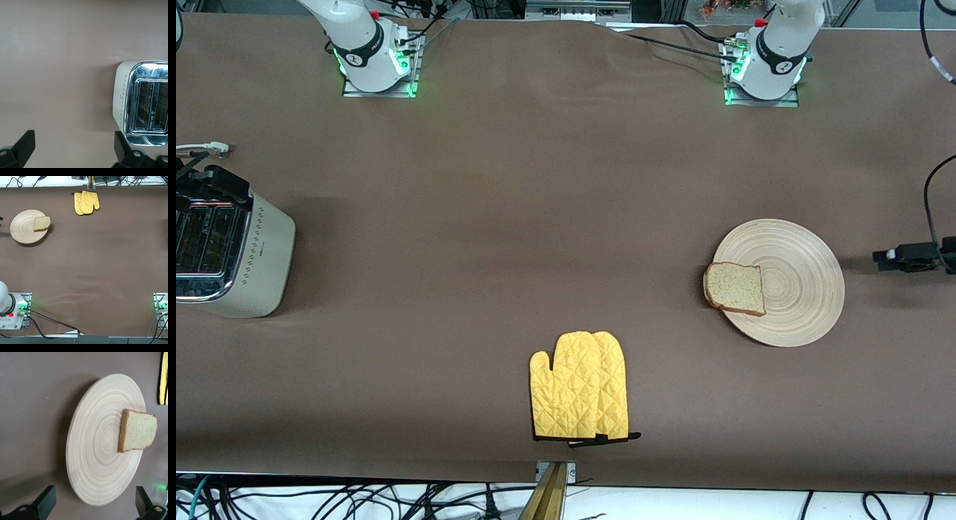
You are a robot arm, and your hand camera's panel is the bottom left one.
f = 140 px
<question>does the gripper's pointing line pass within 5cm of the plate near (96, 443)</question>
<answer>Yep.</answer>
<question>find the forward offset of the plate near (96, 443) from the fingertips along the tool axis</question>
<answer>~13.9cm.</answer>
